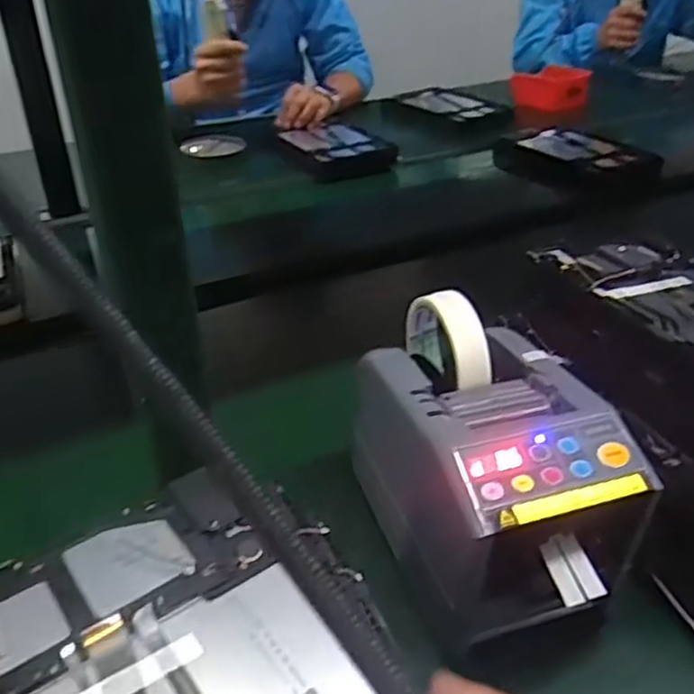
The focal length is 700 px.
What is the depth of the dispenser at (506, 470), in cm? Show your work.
Opposite edges: (413, 300), (580, 610)
Physical span: about 21.5 cm
Apparent span = sqrt((580 - 413)^2 + (610 - 300)^2) = 352 px
Depth = focal length * physical span / apparent span = 700 * 21.5 / 352 = 42.8 cm
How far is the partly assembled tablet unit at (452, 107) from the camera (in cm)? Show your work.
Opposite edges: (395, 98), (511, 110)
Physical span: about 24.6 cm
Apparent span = sqrt((511 - 395)^2 + (110 - 98)^2) = 117 px
Depth = focal length * physical span / apparent span = 700 * 24.6 / 117 = 147.2 cm
